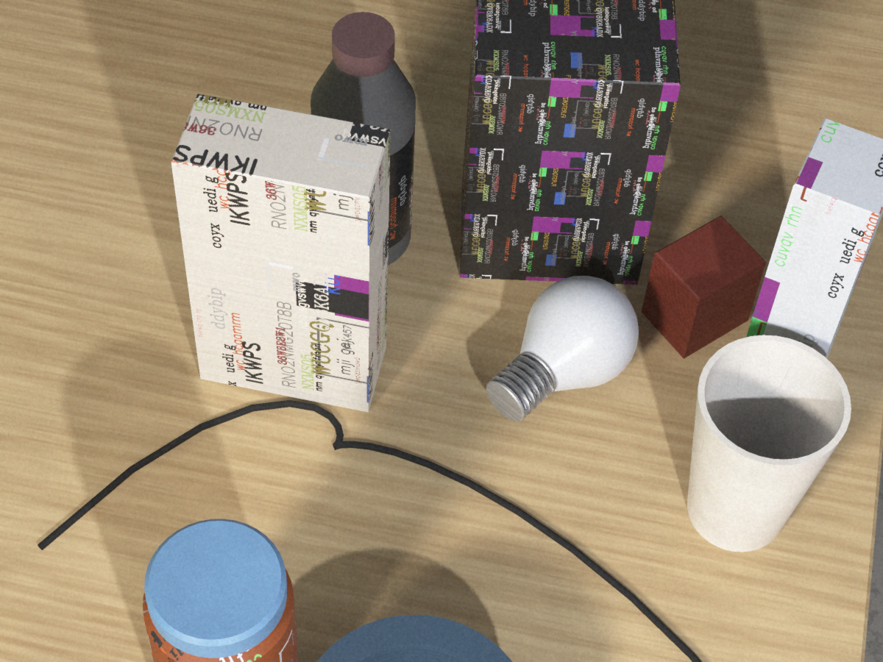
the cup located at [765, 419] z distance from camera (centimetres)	87.8
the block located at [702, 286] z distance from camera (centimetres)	91.0
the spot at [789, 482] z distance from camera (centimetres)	81.6
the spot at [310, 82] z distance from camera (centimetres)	104.9
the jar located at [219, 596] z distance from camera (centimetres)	72.3
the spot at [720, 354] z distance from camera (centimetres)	82.9
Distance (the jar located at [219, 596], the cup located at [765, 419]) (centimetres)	29.6
